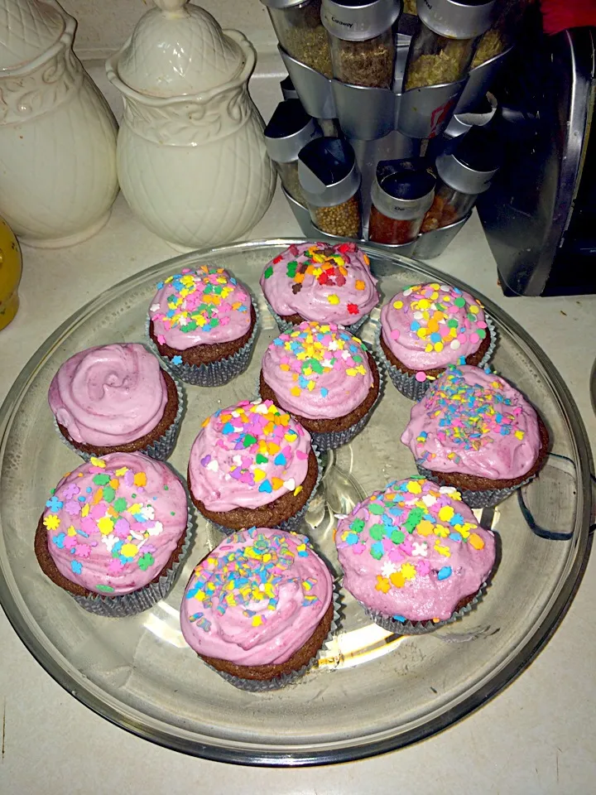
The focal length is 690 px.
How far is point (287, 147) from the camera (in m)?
0.399
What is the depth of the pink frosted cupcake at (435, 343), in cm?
39.9
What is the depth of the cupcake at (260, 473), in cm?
35.8
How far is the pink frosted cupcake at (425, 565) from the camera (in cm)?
32.9
